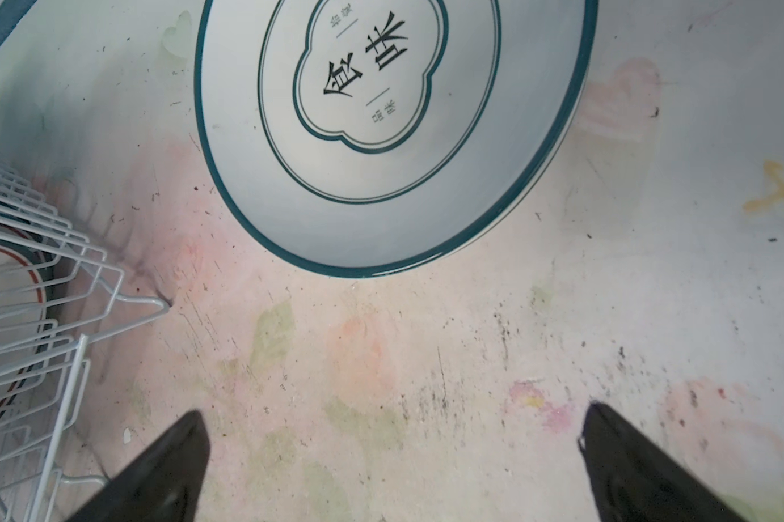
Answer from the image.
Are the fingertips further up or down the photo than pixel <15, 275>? In the photo, the fingertips appear further down.
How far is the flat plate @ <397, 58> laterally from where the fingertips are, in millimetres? 6 mm to the right, roughly.
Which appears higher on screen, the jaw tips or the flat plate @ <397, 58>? The flat plate @ <397, 58> is higher in the image.
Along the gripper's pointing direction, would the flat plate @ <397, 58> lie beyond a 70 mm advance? Yes
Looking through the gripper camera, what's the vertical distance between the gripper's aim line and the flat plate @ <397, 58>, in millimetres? Move 64 mm up.
